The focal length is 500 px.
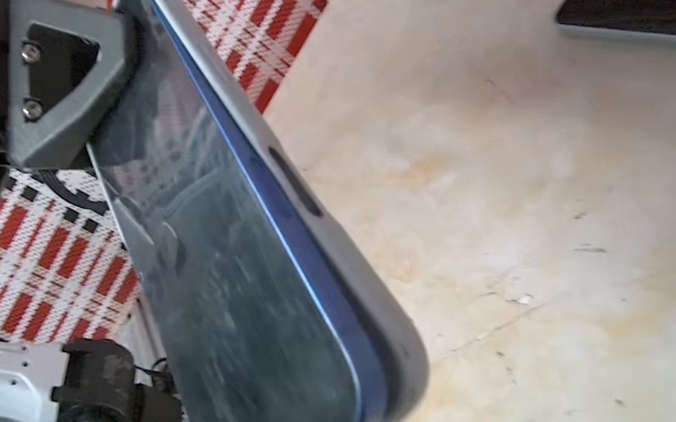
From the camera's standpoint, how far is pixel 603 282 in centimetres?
32.0

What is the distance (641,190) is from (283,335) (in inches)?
11.26

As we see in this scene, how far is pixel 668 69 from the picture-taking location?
353 mm

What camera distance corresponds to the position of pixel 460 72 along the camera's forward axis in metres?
0.479

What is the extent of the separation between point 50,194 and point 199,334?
26.03 inches

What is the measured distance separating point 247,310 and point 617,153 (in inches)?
11.89

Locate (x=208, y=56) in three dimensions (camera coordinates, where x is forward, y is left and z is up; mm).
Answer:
(130, 35, 39)

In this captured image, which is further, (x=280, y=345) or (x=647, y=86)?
(x=647, y=86)

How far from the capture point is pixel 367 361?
9.4 cm

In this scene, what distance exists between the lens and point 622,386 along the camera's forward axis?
0.954 ft

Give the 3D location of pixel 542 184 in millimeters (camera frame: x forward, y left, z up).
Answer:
(373, -129, 17)

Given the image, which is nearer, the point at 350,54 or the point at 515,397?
the point at 515,397

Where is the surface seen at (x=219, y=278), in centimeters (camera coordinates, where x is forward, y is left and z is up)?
(12.3, 3.0, -1.6)

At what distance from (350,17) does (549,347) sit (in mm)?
485

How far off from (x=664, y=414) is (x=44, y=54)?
1.036ft

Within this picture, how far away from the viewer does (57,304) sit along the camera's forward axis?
0.711 meters

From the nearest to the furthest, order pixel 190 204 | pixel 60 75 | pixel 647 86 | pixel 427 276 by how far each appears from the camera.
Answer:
pixel 190 204, pixel 60 75, pixel 647 86, pixel 427 276

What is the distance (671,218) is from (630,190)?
27 mm

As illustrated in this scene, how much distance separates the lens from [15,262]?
66.0cm

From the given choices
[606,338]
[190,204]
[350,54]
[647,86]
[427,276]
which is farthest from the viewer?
[350,54]

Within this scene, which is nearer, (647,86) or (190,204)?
(190,204)

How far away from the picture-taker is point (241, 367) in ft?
0.389

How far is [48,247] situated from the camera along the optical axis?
681 millimetres
